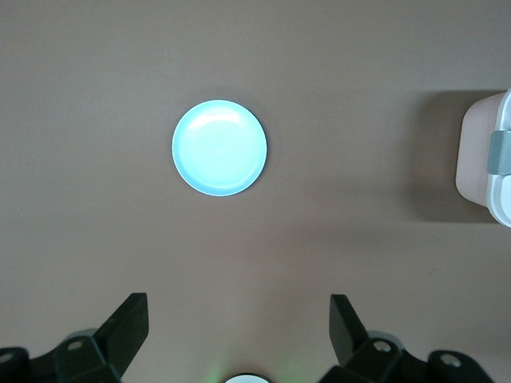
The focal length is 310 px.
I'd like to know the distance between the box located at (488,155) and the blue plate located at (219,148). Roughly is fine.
46 cm
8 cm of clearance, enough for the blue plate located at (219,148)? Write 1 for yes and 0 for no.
0
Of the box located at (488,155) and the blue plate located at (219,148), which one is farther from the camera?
the blue plate
